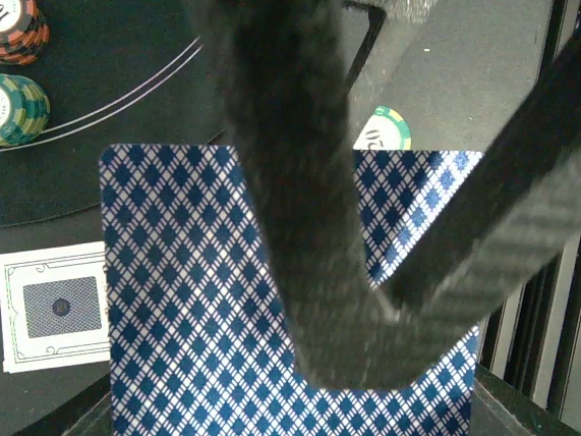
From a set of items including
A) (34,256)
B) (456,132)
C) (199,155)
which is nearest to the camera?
(199,155)

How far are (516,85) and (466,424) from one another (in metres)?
0.234

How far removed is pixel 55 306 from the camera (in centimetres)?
21.4

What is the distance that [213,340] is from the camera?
6.5 cm

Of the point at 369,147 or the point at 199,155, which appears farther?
the point at 369,147

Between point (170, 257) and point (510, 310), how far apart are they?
9.34 inches

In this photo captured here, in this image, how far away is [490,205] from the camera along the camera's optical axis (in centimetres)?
4.2

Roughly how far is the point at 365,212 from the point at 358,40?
0.209 m

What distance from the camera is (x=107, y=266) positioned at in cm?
6.1

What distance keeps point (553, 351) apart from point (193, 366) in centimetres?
24.5

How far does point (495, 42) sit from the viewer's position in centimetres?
24.4

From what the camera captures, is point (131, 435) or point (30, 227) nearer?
point (131, 435)

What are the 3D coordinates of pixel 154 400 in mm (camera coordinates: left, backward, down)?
(22, -64, 29)

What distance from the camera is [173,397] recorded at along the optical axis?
64mm

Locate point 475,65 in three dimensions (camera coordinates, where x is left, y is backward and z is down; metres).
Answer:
(-0.113, -0.243, -0.093)

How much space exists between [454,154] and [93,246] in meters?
0.203

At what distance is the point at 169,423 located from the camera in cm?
6.4

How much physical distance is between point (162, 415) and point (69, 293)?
0.590 feet

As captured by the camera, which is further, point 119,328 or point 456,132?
point 456,132

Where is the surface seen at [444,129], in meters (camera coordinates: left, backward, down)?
(-0.093, -0.240, -0.053)

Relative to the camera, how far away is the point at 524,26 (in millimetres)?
245

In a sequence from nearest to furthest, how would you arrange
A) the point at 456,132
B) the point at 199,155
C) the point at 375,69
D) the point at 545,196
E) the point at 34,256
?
the point at 545,196 → the point at 199,155 → the point at 375,69 → the point at 34,256 → the point at 456,132

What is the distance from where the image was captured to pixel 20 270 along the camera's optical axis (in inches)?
8.48
